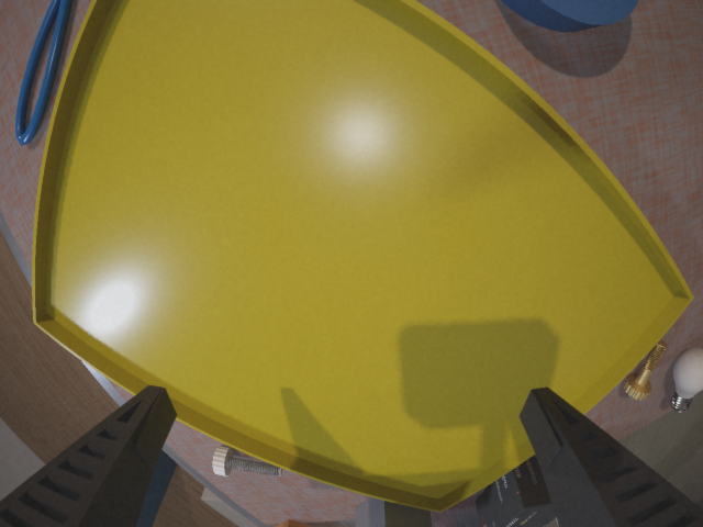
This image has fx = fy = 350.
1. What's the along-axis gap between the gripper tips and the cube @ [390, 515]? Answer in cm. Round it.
4cm
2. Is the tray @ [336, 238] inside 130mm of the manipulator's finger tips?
yes
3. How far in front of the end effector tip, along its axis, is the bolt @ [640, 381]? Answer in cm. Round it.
4cm
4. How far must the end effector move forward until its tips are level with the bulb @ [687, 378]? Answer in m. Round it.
0.03m
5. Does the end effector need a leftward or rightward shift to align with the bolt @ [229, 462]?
left
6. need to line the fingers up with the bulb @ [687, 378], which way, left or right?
right
